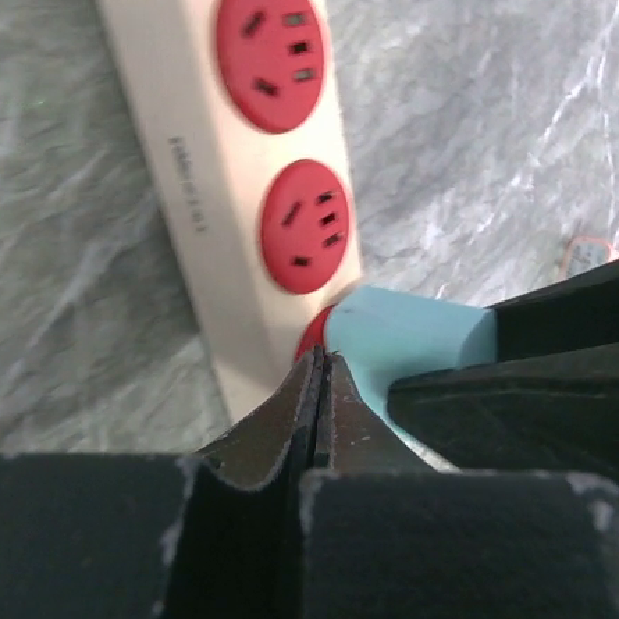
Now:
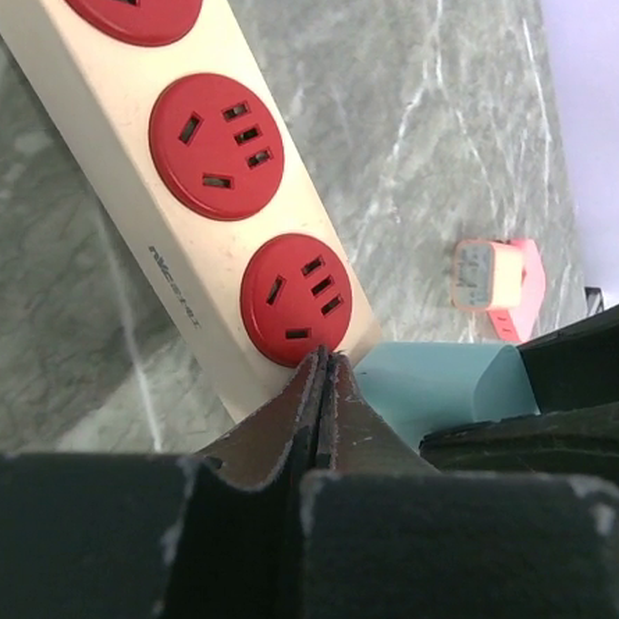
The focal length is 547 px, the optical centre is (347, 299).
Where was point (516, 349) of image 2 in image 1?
moved
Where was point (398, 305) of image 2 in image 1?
[511, 278]
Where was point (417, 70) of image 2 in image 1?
[584, 64]
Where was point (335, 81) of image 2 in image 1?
[517, 53]
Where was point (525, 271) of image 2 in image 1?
out of view
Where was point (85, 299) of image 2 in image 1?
hidden
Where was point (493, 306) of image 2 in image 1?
hidden
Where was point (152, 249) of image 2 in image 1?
moved
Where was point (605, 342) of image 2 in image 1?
moved
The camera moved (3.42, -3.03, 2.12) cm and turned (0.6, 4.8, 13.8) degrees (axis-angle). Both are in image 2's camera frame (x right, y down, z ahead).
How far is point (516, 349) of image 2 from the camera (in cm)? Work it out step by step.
In image 1: it moved, so can't triangulate
Estimated depth ~ 14.2 cm
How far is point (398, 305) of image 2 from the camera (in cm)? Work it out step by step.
In image 1: (511, 278)
Lens distortion: small
Corrected for the turn = (511, 278) rotated by (-0.6, -4.8, -13.8) degrees = (454, 252)
Shift in x = 454 - 398 = 56 px
Pixels from centre = 454 - 347 = 107 px
Depth = (focal length * move right - pixels from centre * move ahead) / shift = (547 * 3.42 - 107 * 2.12) / 56 = (1870.74 - 226.84) / 56 = 1643.9 / 56 = 29.4 cm
